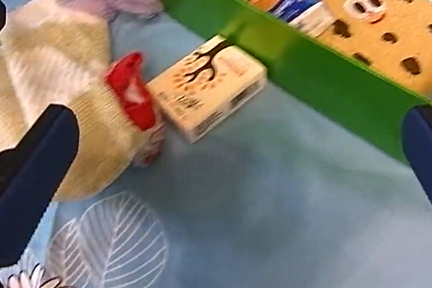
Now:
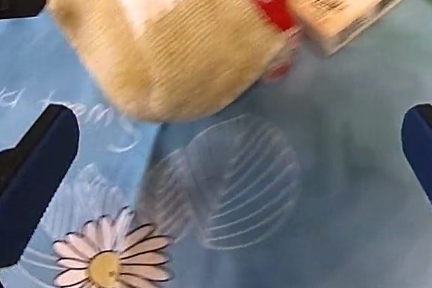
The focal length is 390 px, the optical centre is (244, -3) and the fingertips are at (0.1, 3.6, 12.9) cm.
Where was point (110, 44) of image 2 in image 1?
[13, 137]
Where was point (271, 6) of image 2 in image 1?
[138, 108]
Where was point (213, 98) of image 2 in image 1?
[95, 182]
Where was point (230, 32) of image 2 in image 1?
[104, 131]
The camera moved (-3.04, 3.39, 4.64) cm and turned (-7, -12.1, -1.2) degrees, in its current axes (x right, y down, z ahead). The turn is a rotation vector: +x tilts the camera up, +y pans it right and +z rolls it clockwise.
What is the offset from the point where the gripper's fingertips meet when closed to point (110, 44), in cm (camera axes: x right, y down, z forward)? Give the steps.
Match in image 1: (13, 137)
Lens distortion: too large to triangulate
Depth by eye ≈ 17.7 cm
Right of the camera ≈ -6.4 cm
Down from the camera ≈ 2.2 cm
From the fingertips = (right, down, depth) − fingertips = (-6.4, 2.2, 17.7) − (0.1, 3.6, 12.9) = (-6.5, -1.4, 4.8) cm
Between the fingers? no
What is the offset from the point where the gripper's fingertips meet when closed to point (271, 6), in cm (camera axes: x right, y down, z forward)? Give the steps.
Match in image 1: (138, 108)
Lens distortion: too large to triangulate
Depth by eye ≈ 19.7 cm
Right of the camera = (x − centre x) × depth ÷ focal length = (271 − 244) × 19.7 ÷ 390 = 1.4 cm
Down from the camera = (y − centre y) × depth ÷ focal length = (6 − (-3)) × 19.7 ÷ 390 = 0.5 cm
From the fingertips = (right, down, depth) − fingertips = (1.4, 0.5, 19.7) − (0.1, 3.6, 12.9) = (1.3, -3.1, 6.8) cm
Between the fingers? no
